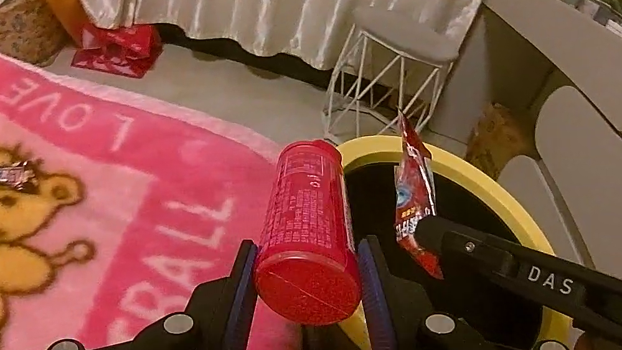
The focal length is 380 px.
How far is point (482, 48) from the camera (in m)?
1.315
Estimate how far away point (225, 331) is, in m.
0.080
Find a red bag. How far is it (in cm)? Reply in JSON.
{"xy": [117, 52], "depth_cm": 130.6}
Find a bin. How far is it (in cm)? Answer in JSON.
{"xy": [491, 189], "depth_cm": 39.3}
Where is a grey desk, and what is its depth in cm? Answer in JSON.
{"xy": [584, 77], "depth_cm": 61.1}
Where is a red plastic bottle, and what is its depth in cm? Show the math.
Pixel: (307, 230)
Endpoints: (259, 241), (351, 227)
Span in pixels = √((351 − 259)² + (241 − 227)²) = 93 px
True span ≈ 3.0 cm
Depth = focal length × true span ÷ span in pixels = 380 × 3.0 ÷ 93 = 12.3 cm
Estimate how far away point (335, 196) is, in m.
0.137
